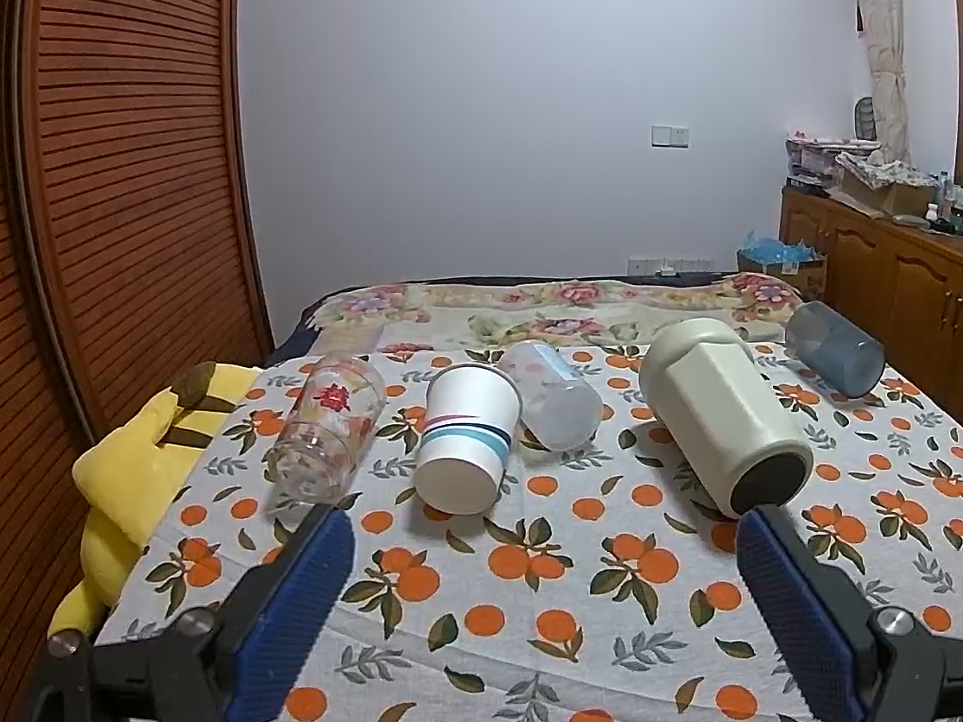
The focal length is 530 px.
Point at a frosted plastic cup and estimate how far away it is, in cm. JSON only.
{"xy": [553, 389], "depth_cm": 37.1}
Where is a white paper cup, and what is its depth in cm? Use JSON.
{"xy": [466, 436], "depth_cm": 31.3}
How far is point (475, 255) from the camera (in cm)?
226.4
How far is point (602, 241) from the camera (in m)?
2.30
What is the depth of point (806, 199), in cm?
207.1
